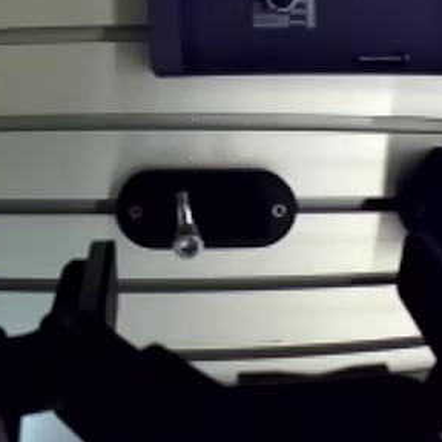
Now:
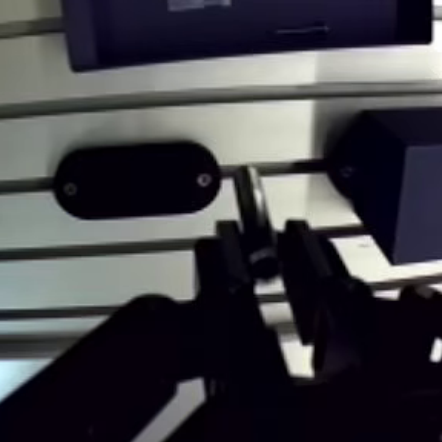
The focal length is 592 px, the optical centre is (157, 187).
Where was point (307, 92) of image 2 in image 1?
[381, 126]
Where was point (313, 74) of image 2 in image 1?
[389, 106]
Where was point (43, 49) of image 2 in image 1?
[118, 57]
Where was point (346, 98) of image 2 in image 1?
[418, 135]
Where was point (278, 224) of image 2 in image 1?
[346, 266]
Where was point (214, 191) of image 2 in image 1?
[288, 223]
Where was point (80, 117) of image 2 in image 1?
[151, 134]
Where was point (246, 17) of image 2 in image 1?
[329, 41]
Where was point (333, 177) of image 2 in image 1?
[404, 216]
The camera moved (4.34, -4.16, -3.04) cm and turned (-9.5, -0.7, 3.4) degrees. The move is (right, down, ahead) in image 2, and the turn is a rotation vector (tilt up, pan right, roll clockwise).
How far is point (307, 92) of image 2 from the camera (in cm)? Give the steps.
Same point in image 1: (381, 126)
Lens distortion: too large to triangulate
Depth by eye ≈ 36.3 cm
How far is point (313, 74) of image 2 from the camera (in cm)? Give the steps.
Same point in image 1: (389, 106)
Lens distortion: too large to triangulate
Depth by eye ≈ 34.8 cm
